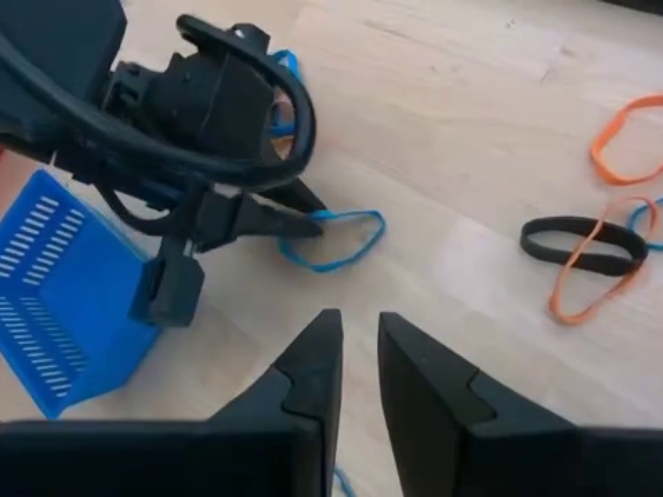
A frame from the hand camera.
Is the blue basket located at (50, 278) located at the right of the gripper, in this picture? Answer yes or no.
no
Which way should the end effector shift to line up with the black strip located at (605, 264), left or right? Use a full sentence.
The lateral correction needed for the black strip located at (605, 264) is to the right.
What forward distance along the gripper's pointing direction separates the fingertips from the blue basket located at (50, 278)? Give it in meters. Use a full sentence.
The along-axis distance from the fingertips to the blue basket located at (50, 278) works out to 0.251 m.
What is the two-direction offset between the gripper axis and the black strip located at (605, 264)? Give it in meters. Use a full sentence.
The in-plane displacement from the gripper axis to the black strip located at (605, 264) amounts to 0.139 m right and 0.033 m down.
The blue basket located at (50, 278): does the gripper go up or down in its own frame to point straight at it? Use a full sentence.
In the gripper's frame, the vertical direction toward the blue basket located at (50, 278) is down.
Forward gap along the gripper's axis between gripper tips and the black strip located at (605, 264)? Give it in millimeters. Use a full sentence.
The fingertips would come level with the black strip located at (605, 264) after a forward move of 122 mm.
